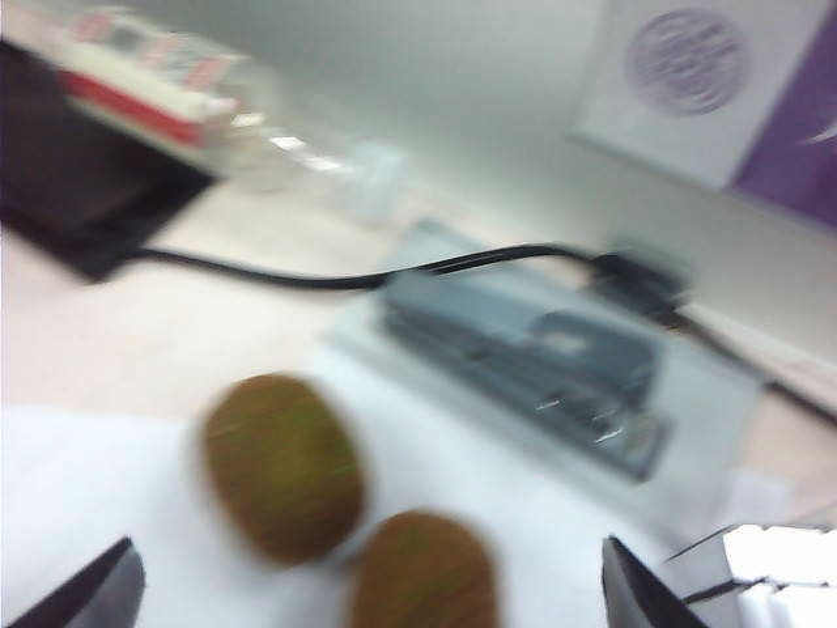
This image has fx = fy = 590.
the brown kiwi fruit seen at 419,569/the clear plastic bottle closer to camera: The brown kiwi fruit.
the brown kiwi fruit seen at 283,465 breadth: 0.047 m.
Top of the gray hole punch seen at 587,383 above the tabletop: 0.059 m.
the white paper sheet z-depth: 0.250 m.
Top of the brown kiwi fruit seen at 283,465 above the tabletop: 0.051 m.
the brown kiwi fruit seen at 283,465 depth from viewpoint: 0.203 m.
